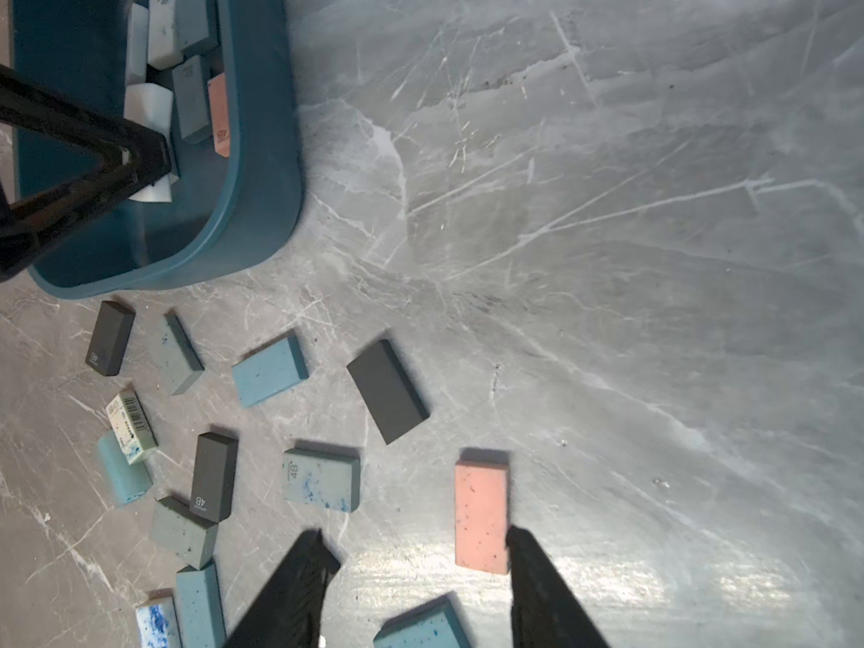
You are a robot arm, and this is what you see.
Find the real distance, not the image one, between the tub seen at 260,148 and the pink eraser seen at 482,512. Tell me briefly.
Close to 191 mm.
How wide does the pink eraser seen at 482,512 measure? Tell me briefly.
Something like 25 mm.
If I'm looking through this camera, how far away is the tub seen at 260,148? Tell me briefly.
Estimated at 198 mm.
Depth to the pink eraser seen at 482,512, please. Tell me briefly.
193 mm.
